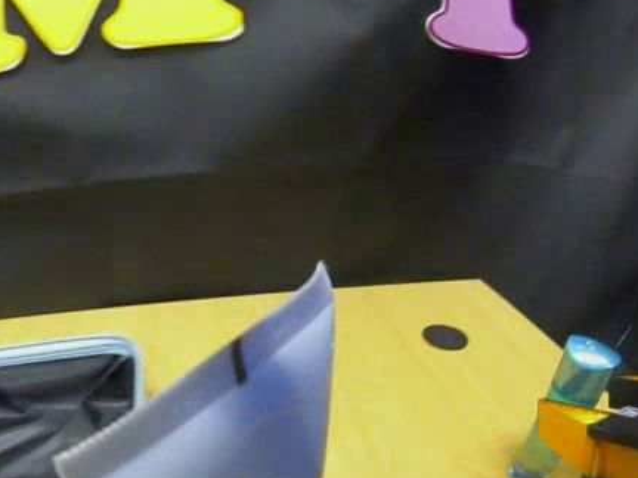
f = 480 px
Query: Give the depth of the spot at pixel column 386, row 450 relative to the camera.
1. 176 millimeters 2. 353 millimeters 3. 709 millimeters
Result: 2. 353 millimeters
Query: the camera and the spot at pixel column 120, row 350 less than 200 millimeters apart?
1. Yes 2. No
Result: 2. No
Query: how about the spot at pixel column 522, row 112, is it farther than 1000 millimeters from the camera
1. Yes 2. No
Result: 2. No
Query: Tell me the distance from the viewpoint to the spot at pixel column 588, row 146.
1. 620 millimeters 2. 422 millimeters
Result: 1. 620 millimeters
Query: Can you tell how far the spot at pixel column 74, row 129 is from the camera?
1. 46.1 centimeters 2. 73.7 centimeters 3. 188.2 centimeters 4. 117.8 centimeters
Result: 1. 46.1 centimeters
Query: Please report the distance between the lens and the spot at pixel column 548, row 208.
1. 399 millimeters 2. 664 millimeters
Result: 2. 664 millimeters
